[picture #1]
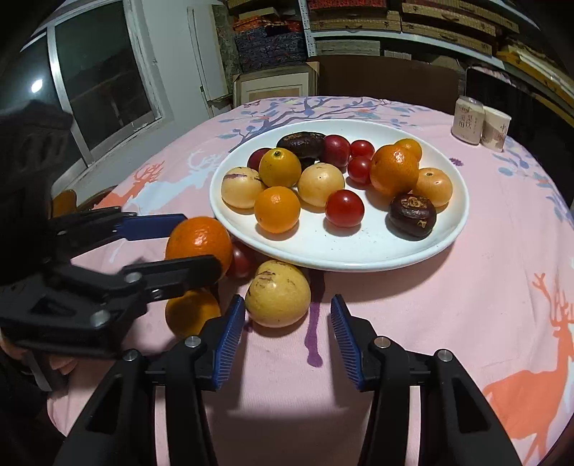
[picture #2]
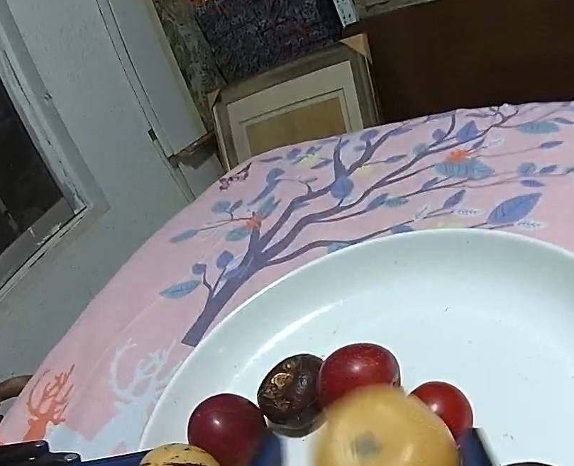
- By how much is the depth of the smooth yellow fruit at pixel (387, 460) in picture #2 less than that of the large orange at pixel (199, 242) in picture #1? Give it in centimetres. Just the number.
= 3
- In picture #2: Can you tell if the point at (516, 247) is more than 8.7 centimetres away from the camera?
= yep
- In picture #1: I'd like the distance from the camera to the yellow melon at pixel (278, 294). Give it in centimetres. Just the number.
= 12
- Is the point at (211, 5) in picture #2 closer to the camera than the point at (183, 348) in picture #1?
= nope
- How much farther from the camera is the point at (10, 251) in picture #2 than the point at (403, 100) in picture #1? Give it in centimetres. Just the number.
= 29
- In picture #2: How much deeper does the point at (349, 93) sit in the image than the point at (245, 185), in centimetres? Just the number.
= 68
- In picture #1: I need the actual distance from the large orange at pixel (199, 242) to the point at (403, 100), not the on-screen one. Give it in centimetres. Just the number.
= 132
